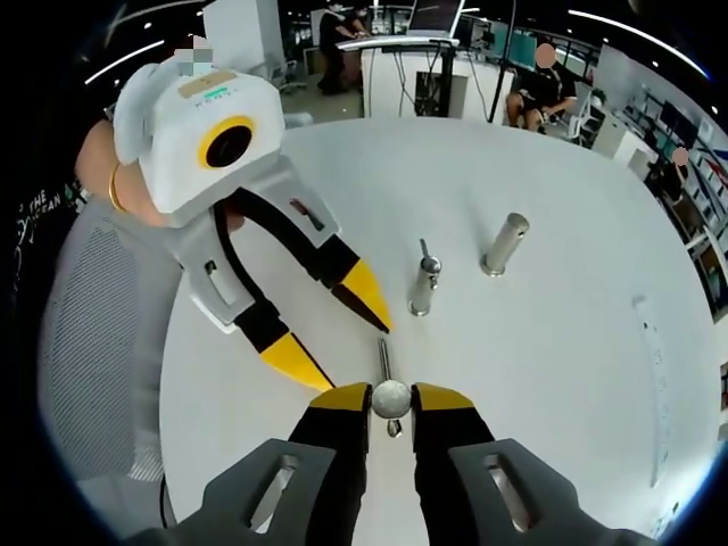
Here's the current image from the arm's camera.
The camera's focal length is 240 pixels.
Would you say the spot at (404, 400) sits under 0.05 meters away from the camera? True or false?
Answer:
false
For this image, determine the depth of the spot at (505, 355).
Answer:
171 millimeters
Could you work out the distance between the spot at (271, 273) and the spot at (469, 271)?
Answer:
188 millimeters
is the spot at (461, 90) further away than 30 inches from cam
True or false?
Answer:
true
